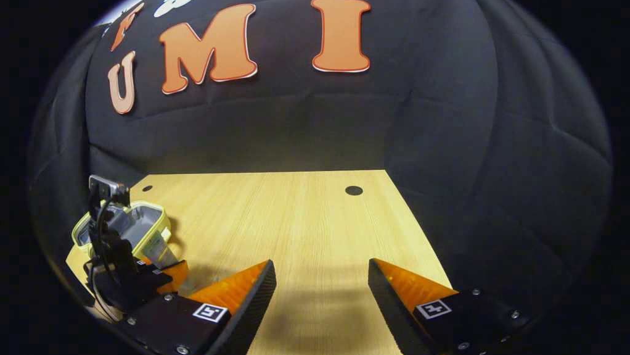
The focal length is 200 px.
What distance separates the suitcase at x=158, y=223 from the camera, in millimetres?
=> Looks like 349 millimetres.
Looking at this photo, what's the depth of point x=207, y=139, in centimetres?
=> Point x=207, y=139 sits about 59.8 centimetres away.
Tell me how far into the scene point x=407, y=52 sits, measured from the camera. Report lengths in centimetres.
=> Close to 41.4 centimetres.
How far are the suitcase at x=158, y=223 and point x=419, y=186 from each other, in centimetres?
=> Looks like 83.3 centimetres.
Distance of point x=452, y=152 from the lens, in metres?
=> Approximately 0.513 metres.
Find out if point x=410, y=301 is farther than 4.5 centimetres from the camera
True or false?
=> True
